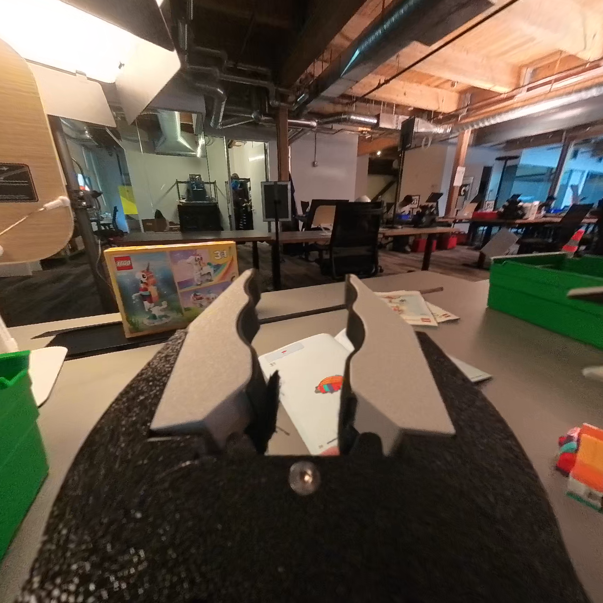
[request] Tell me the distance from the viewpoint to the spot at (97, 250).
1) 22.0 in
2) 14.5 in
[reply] 1) 22.0 in
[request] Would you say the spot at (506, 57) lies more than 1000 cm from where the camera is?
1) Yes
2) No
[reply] 2) No
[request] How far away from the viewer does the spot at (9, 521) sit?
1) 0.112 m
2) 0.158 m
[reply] 2) 0.158 m
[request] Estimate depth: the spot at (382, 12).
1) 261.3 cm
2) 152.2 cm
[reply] 1) 261.3 cm
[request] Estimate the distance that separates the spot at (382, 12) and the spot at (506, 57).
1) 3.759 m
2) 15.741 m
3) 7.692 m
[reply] 1) 3.759 m
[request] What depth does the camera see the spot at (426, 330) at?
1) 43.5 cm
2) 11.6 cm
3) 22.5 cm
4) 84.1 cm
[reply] 1) 43.5 cm
